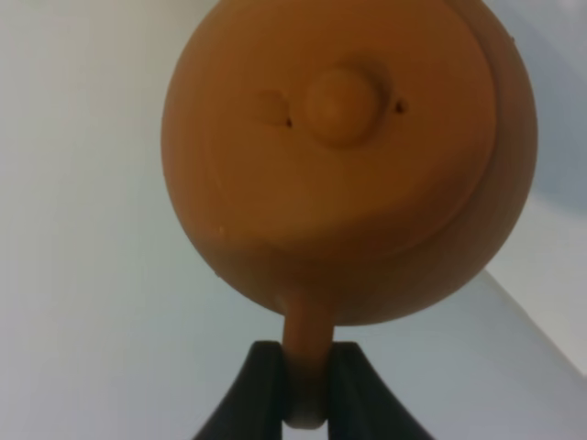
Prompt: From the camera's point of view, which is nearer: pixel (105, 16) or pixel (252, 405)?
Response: Pixel (252, 405)

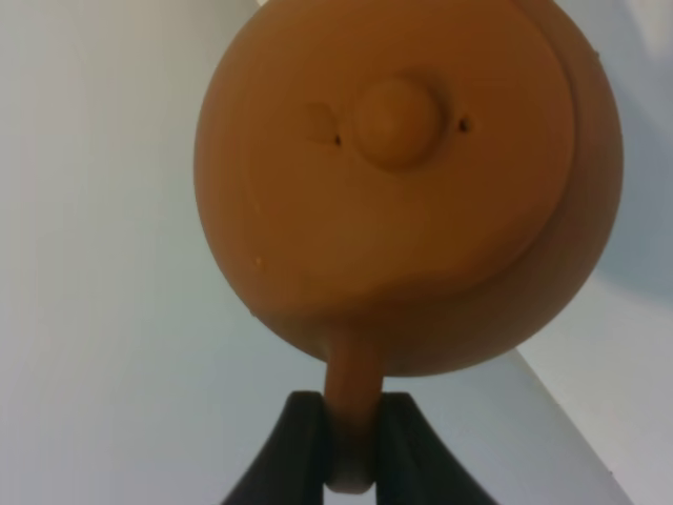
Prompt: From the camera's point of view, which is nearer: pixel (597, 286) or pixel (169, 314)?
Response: Pixel (597, 286)

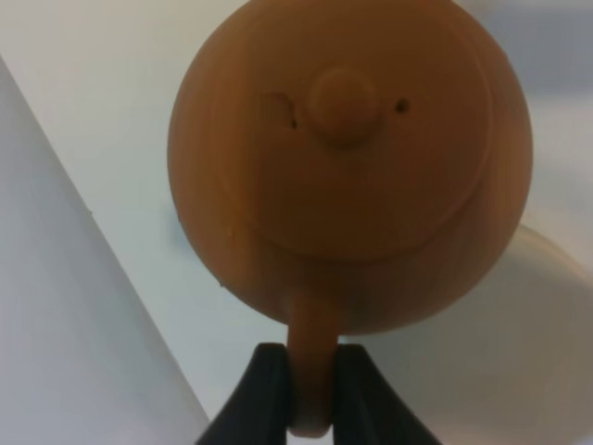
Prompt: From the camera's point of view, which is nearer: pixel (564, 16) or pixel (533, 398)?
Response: Pixel (564, 16)

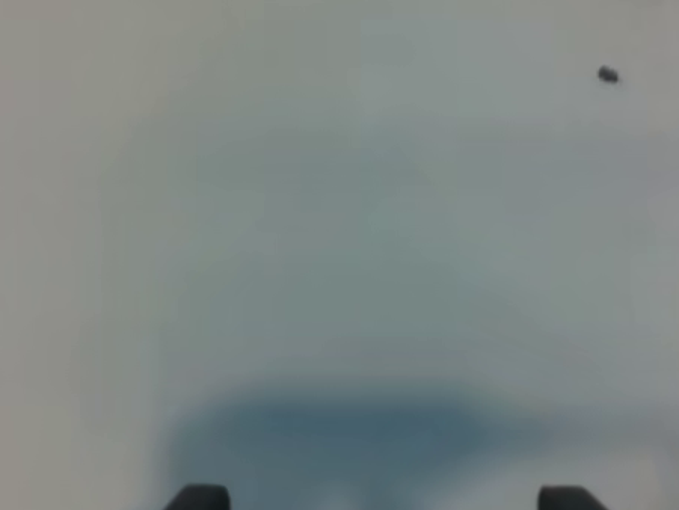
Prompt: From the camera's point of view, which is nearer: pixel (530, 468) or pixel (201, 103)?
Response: Pixel (530, 468)

